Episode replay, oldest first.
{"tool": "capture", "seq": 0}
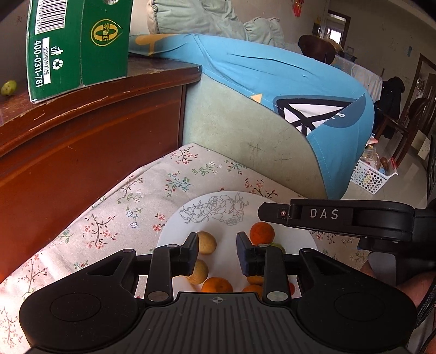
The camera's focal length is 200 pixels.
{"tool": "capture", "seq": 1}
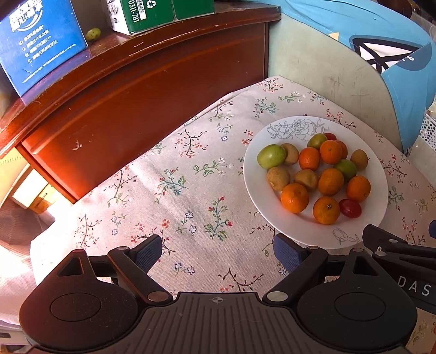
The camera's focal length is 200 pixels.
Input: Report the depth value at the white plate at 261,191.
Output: About 231 millimetres from the camera.
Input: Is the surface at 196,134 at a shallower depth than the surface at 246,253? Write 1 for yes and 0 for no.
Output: 0
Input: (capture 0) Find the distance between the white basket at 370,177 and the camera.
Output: Roughly 945 millimetres from the viewpoint.
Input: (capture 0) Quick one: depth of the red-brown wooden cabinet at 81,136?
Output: The camera is 200 millimetres from the red-brown wooden cabinet at 81,136.
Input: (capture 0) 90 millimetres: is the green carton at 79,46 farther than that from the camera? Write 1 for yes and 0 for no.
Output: 1
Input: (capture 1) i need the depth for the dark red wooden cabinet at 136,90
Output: Roughly 232 millimetres from the viewpoint.
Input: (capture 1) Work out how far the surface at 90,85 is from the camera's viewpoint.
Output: The surface at 90,85 sits about 182 millimetres away.
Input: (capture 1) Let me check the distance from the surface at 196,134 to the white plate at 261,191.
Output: Straight line: 140 millimetres.
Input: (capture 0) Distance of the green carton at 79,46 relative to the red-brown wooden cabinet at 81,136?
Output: roughly 111 millimetres
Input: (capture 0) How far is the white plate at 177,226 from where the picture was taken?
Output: Estimated at 249 millimetres.
